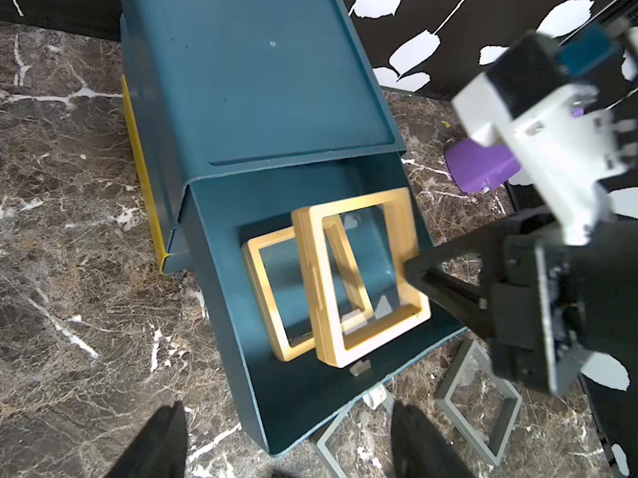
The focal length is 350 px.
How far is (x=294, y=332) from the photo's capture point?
277 mm

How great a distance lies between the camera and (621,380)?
2.200 feet

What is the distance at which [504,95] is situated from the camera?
0.17m

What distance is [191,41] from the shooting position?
0.755 ft

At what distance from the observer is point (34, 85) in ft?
1.26

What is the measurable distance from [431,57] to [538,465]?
646mm

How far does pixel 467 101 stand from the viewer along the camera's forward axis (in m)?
0.18

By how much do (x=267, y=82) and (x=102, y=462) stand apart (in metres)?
0.35

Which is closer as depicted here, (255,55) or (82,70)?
(255,55)

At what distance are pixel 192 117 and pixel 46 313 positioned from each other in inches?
10.19

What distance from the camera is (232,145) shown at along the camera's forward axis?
8.66 inches

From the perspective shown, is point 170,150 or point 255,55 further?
point 255,55

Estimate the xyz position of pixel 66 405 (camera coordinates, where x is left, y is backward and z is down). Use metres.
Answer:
(0.234, -0.313, 0.143)

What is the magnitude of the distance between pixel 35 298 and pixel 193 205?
0.793ft

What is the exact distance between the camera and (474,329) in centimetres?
17.8

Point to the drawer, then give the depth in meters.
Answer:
(253, 56), 0.251 meters

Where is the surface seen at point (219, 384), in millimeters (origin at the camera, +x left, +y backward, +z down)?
(109, -380, 148)

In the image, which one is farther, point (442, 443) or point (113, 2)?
point (113, 2)
